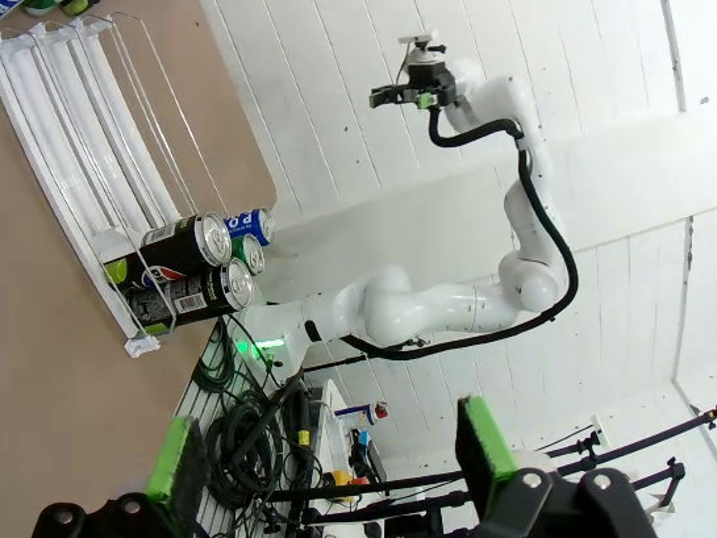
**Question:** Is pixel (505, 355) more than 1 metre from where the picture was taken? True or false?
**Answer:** True.

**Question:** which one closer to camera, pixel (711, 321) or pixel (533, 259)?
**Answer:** Pixel (533, 259) sits closer.

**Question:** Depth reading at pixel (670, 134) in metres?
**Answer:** 1.80 metres or so.

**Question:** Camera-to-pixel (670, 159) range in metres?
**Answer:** Roughly 1.84 metres from the viewpoint.

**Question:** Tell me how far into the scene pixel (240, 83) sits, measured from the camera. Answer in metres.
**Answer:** 1.87 metres.

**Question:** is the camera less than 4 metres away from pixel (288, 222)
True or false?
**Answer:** True.

